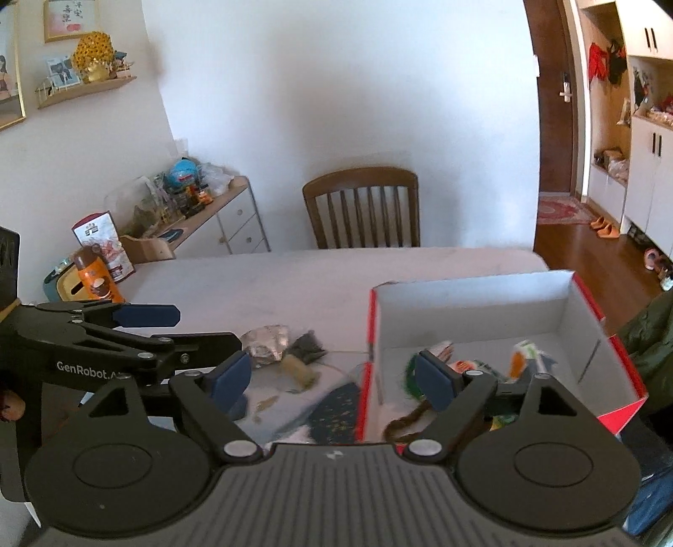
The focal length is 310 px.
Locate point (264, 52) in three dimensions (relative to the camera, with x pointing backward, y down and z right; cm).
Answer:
(-101.3, -92.6, -28.1)

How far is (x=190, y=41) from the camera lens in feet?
3.266

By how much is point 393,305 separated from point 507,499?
36.4cm

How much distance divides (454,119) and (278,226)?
930 millimetres

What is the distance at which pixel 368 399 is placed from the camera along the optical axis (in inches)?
10.48

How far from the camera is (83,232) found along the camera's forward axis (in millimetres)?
741

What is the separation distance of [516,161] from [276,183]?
1051 mm

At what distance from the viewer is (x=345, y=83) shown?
1.049 meters

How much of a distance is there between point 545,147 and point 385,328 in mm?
2884

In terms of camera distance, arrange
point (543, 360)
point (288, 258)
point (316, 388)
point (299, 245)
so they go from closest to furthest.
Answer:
1. point (543, 360)
2. point (316, 388)
3. point (288, 258)
4. point (299, 245)

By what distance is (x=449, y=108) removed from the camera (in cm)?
101.7

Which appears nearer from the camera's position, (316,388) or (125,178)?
(316,388)

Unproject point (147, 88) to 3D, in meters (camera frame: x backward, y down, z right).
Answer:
(-1.066, -0.887, -0.862)

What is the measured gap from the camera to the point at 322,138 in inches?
47.28

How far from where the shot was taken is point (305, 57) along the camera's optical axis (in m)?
1.005

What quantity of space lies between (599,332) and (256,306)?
56.2 centimetres

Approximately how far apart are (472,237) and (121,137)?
158.1 cm

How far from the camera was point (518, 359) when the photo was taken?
0.303 m

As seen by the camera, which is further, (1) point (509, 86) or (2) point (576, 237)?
(2) point (576, 237)

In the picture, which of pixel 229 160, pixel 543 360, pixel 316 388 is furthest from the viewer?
pixel 229 160

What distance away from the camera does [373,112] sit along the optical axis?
3.608 feet

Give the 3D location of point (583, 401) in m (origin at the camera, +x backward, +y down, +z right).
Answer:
(-0.280, 0.151, 0.313)

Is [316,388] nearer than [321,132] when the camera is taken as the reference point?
Yes
